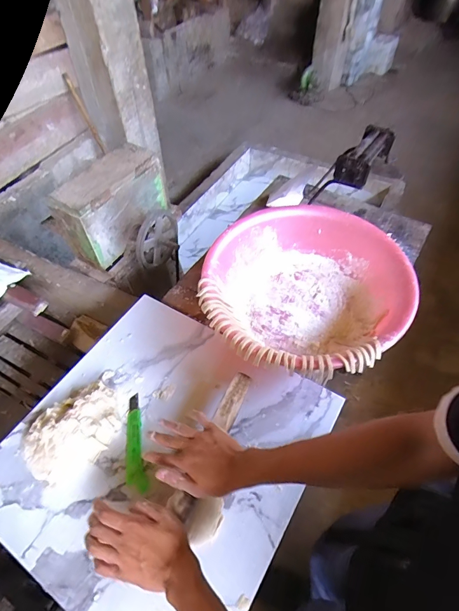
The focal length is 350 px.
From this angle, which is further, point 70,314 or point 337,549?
point 70,314

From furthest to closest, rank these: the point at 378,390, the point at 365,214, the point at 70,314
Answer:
the point at 378,390 > the point at 70,314 > the point at 365,214

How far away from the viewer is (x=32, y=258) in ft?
4.13

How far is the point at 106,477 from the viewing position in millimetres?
603

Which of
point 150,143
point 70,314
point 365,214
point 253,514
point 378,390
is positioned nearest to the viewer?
point 253,514

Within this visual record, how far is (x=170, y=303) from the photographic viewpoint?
2.785ft

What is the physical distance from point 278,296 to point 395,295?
248mm

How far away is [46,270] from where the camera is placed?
1.19 m

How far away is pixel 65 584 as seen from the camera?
1.704 feet

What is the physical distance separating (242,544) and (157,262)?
2.945 ft

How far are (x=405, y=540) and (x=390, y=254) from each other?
0.54 metres

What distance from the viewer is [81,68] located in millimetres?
1670

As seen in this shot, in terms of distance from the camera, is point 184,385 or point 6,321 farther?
point 6,321

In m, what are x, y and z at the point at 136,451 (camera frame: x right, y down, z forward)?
(-0.163, 0.256, 0.618)

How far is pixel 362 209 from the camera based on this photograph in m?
1.02

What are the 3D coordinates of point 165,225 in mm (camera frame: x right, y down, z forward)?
(-231, -291, 1280)

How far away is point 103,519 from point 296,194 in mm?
861

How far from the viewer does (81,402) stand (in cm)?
61.8

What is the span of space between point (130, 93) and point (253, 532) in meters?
1.91

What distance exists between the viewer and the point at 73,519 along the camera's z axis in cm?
56.7

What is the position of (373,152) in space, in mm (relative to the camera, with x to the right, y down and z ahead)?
(311, -331, 766)

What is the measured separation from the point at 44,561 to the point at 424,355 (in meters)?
1.58

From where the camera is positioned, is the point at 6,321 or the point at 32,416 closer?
the point at 32,416
